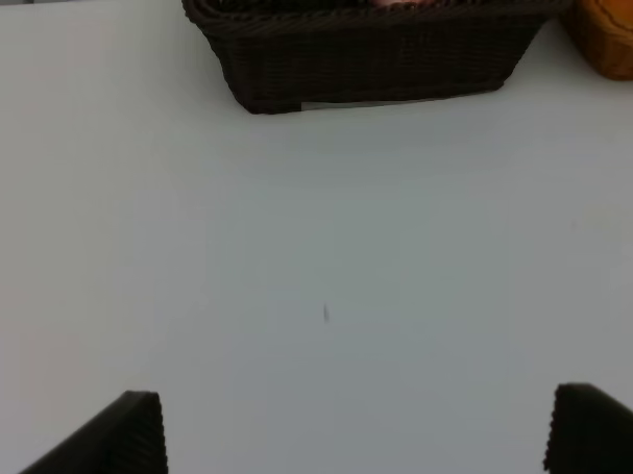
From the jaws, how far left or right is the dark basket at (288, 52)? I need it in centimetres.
left by 3.8
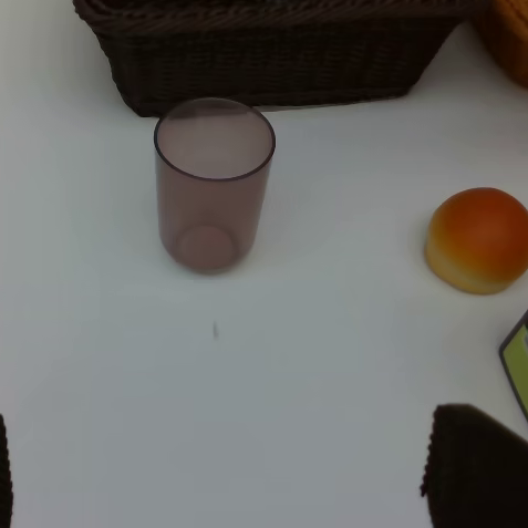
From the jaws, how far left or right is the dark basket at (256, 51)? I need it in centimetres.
right by 3.9
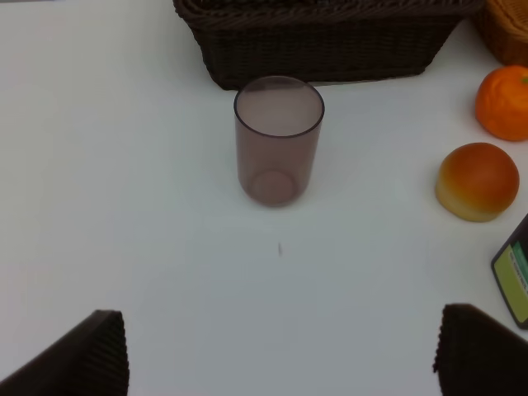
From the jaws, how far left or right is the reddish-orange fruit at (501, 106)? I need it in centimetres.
right by 21.6
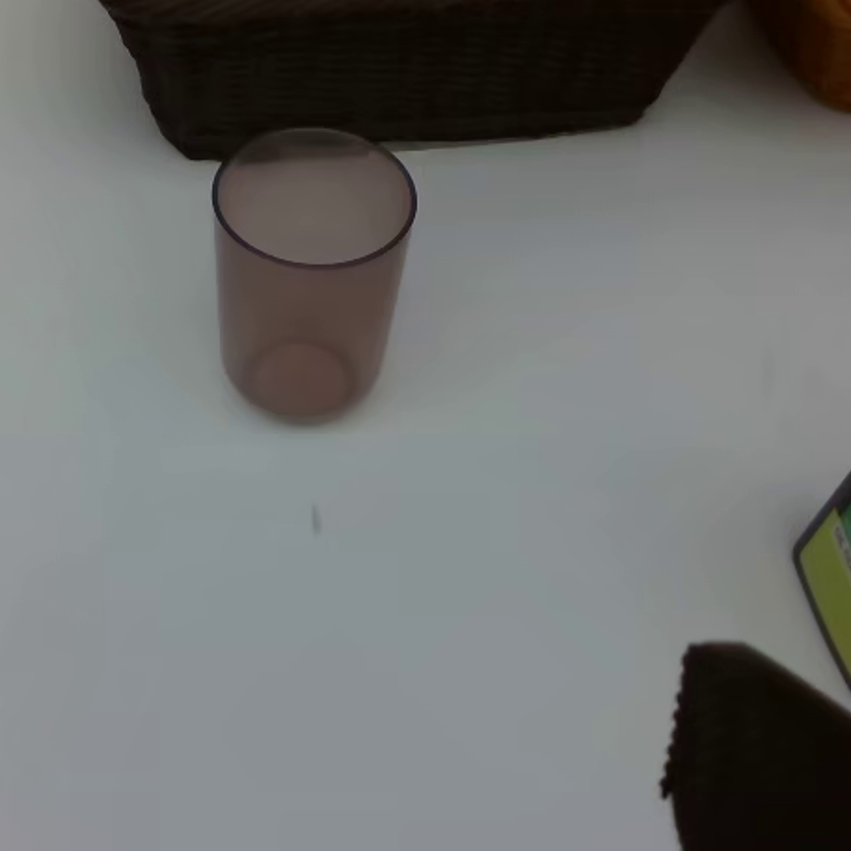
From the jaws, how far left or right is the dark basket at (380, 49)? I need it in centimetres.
right by 3.7
